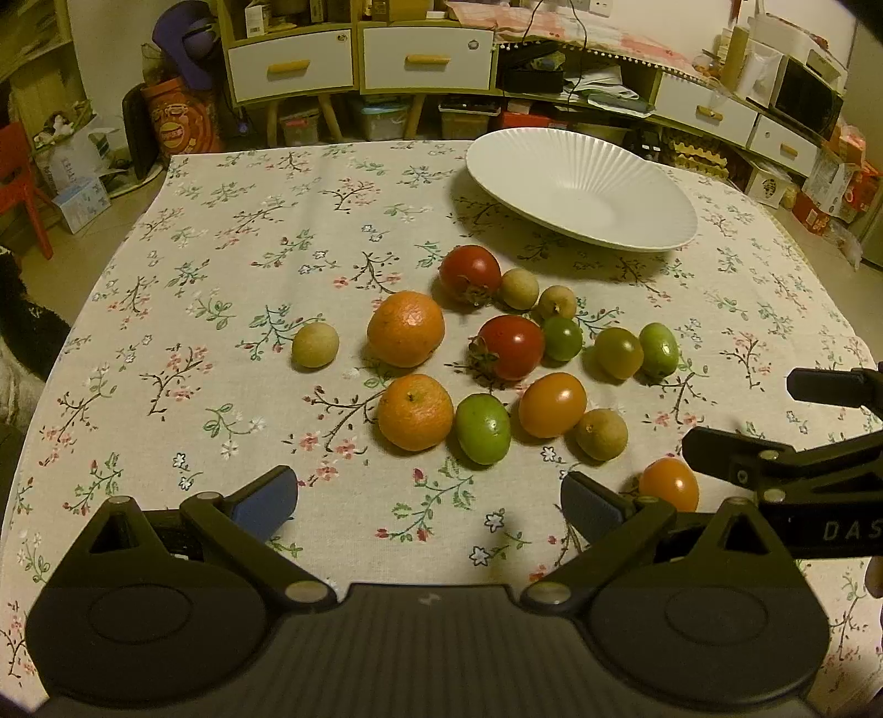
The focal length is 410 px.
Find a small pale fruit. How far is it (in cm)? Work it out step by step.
Location: (317, 342)
Edge pixels: (292, 345), (339, 345)
Size in the image = 339 − 292 = 47 px
Physical size ≈ 2.7 cm
Distance from the camera = focal length × physical size ÷ size in the image = 410 × 2.7 ÷ 47 = 23.6 cm
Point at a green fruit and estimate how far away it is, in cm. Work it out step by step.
Location: (483, 427)
Edge pixels: (482, 393), (482, 464)
Size in the image = 464 − 393 = 71 px
Physical size ≈ 3.4 cm
Distance from the camera = focal length × physical size ÷ size in the image = 410 × 3.4 ÷ 71 = 19.6 cm
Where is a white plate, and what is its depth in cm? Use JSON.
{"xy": [584, 188], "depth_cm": 35.3}
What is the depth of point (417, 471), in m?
0.200
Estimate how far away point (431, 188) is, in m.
0.344
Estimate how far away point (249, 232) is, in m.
0.305
